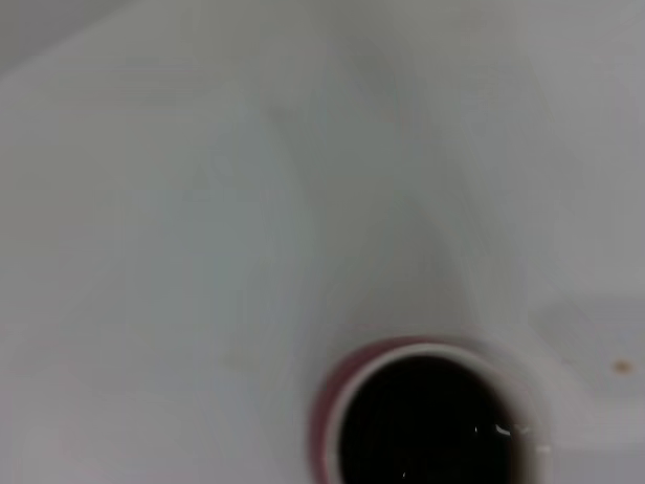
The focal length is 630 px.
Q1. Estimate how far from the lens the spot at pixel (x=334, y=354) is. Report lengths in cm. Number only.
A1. 31.3

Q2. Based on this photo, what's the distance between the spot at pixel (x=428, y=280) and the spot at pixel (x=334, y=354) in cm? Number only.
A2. 6.1

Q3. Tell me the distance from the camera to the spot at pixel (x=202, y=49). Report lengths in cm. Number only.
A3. 34.7

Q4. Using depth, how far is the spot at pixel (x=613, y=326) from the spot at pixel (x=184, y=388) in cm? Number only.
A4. 21.5

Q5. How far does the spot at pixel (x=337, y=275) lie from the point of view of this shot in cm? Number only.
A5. 32.2

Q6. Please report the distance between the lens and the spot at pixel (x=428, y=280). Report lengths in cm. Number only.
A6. 32.3

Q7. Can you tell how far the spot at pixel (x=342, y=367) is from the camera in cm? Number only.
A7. 30.9

